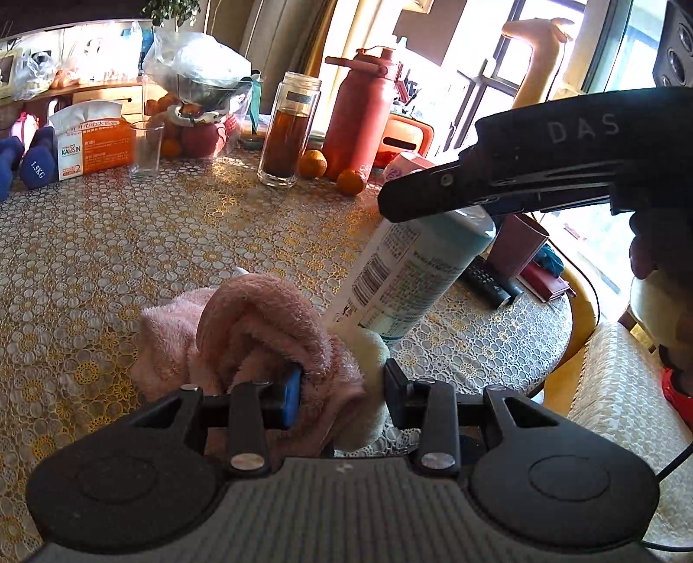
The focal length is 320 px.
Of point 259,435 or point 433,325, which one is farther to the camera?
point 433,325

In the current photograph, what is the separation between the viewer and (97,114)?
32.9 cm

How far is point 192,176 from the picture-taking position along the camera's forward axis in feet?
1.42

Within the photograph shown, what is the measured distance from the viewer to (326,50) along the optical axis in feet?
4.18

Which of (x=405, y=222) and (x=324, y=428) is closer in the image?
(x=324, y=428)

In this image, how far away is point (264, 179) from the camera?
0.47 m

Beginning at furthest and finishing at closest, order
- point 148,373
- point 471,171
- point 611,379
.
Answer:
point 611,379 → point 148,373 → point 471,171

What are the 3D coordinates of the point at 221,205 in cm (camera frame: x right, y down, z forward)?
(-15.6, -10.8, 39.1)

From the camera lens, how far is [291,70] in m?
1.37

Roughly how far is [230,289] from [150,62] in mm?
474

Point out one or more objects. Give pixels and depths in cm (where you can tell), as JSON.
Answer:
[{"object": "lace-covered worktop", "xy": [108, 243]}, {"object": "bundled pink towel", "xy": [260, 329], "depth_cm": 12.1}]

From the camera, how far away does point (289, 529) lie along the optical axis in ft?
0.14

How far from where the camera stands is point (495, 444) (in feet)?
0.22

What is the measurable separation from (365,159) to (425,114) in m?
2.02

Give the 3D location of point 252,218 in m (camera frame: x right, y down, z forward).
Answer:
(-0.112, -0.088, 0.386)

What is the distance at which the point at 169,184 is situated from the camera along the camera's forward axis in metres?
0.39

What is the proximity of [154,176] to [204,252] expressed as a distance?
21.1 cm

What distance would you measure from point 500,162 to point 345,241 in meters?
0.33
